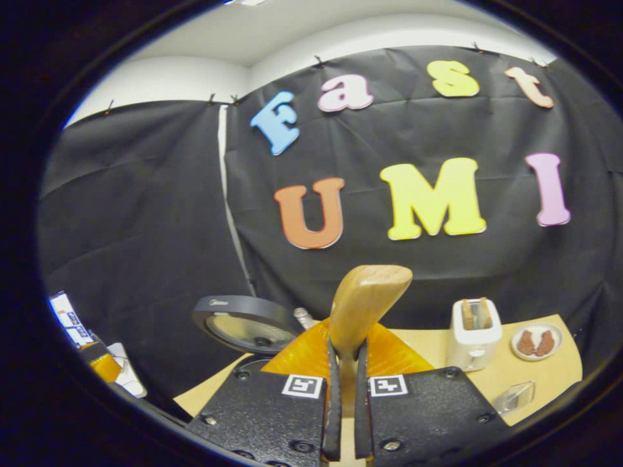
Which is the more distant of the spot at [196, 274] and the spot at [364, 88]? The spot at [196, 274], it's more distant.
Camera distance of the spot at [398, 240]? 28.7 in or so.
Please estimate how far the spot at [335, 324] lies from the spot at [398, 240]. It's about 27.8 in.
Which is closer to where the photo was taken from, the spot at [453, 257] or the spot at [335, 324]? The spot at [335, 324] is closer.
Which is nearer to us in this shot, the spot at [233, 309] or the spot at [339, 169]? The spot at [233, 309], it seems.
